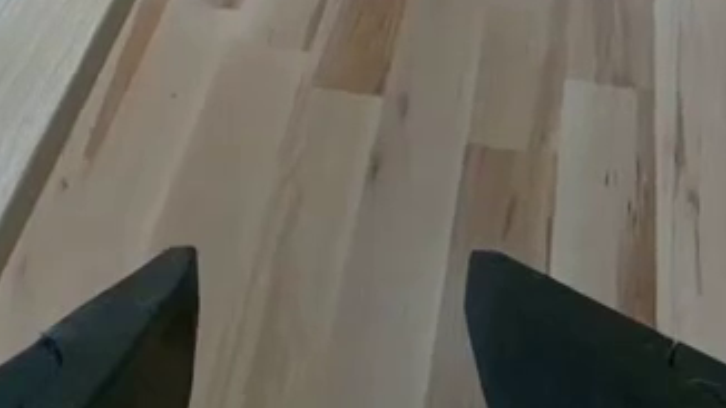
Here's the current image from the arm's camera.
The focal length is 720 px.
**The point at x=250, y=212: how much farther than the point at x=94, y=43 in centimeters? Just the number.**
13.6

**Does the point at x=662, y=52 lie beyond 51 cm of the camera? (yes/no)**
no

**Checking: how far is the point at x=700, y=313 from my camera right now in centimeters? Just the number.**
32.2

